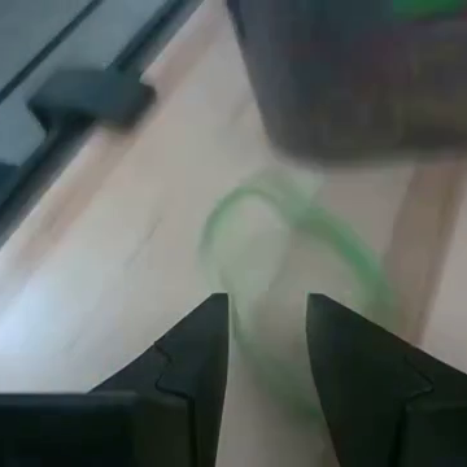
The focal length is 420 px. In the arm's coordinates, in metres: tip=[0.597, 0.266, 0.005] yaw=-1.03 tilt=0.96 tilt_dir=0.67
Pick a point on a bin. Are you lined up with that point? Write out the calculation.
Bin: pixel (435, 78)
Spot straight below the gripper: (272, 317)
Error right in the image ≈ 0.049 m
Error up in the image ≈ 0.052 m
Image right, in the arm's axes = (cos(yaw), sin(yaw)) = (cos(-1.03), sin(-1.03)) = (0.515, -0.857)
Image up, in the arm's axes = (-sin(yaw), cos(yaw)) = (0.857, 0.515)
Move = error right · image right + error up · image up = 0.049 · (0.515, -0.857) + 0.052 · (0.857, 0.515) = (0.070, -0.015) m
Goal = tip + move = (0.597, 0.266) + (0.070, -0.015) = (0.667, 0.251) m
Length of the move = √(0.070² + (-0.015)²) = 0.072 m
Lined up (within 0.02 m)? 0.072 ≥ 0.02, so no
